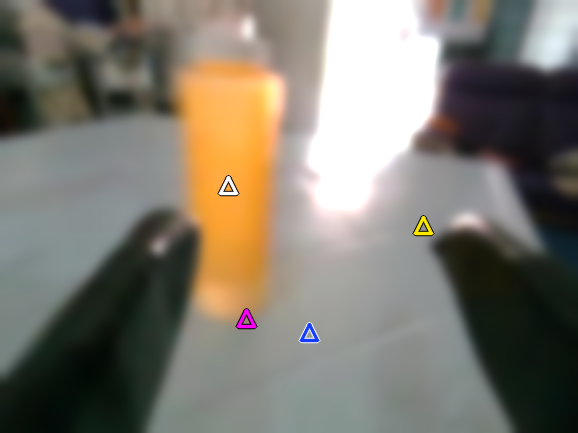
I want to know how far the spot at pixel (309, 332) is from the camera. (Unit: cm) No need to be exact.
23 centimetres.

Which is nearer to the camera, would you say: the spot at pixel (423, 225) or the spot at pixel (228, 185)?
The spot at pixel (228, 185).

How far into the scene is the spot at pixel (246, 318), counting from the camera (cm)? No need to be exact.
24 centimetres.

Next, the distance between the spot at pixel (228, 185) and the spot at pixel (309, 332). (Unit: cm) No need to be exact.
10 centimetres.

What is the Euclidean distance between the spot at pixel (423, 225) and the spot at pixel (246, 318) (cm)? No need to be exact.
23 centimetres.

